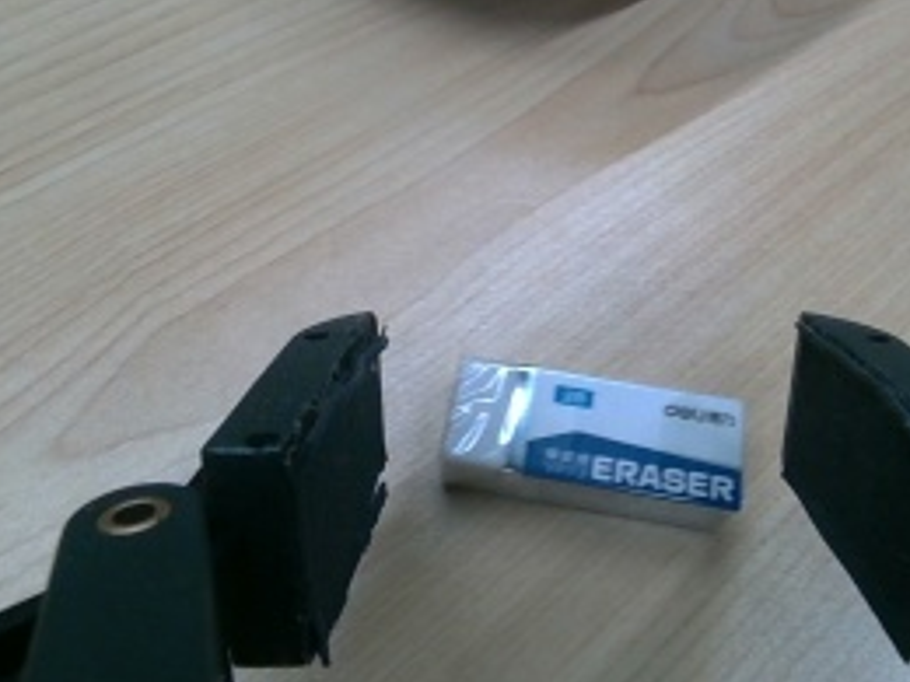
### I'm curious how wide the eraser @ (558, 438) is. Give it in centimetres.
2.0

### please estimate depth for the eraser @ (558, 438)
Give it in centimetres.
11.1

